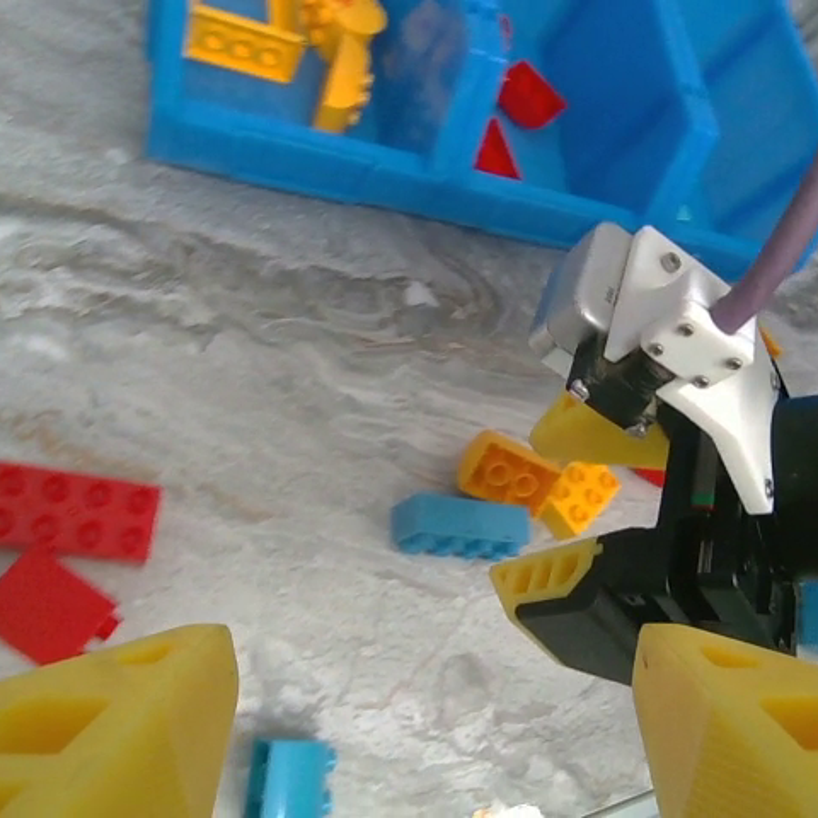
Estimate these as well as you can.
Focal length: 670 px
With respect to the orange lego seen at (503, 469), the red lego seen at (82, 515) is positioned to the left in the frame.
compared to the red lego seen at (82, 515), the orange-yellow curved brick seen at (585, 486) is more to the right in this shot.
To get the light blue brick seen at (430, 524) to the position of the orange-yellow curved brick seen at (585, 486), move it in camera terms 88 mm right, 10 mm up and 63 mm forward.
